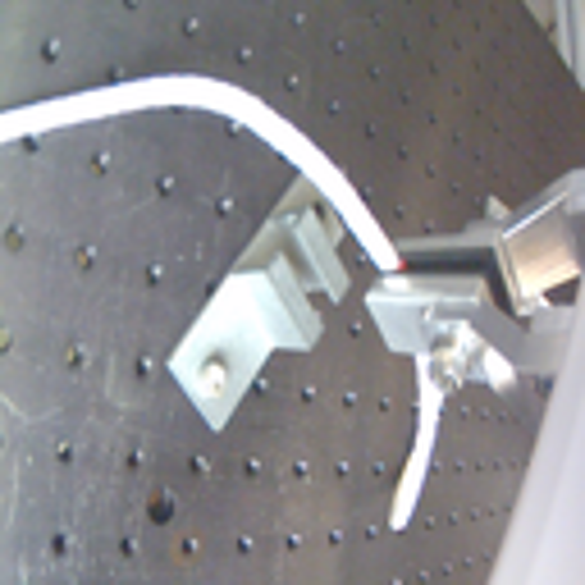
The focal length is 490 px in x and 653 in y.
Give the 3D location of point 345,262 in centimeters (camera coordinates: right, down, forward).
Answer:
(2.6, -1.2, 22.6)

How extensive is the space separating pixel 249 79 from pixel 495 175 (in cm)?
19.7

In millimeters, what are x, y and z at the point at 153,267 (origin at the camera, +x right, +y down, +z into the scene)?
(-49, -8, 170)

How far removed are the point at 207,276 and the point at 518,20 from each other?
320mm

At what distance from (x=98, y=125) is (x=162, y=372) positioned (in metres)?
0.070

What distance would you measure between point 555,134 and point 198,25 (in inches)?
13.19

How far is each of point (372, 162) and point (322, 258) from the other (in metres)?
0.076

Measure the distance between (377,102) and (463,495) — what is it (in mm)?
183

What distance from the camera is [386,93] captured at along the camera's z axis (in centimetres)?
24.6

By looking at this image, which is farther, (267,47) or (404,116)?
(404,116)

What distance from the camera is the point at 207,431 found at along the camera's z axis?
182mm

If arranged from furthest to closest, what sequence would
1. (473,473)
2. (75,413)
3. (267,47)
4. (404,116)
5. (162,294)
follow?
(473,473), (404,116), (267,47), (162,294), (75,413)

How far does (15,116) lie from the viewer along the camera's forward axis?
14.0cm

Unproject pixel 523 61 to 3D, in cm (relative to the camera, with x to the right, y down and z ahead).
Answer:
(18.9, -14.3, 34.8)

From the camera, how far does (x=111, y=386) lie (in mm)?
160

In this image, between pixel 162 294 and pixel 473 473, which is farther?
pixel 473 473

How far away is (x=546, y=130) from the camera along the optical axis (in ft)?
1.204

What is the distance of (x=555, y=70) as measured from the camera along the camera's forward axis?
1.274 feet

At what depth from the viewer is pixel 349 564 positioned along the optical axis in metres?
0.223

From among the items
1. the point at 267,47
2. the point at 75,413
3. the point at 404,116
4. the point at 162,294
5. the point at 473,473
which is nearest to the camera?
the point at 75,413

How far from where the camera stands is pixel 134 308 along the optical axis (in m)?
0.166

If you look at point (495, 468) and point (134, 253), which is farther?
point (495, 468)

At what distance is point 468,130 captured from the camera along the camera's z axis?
0.957 ft
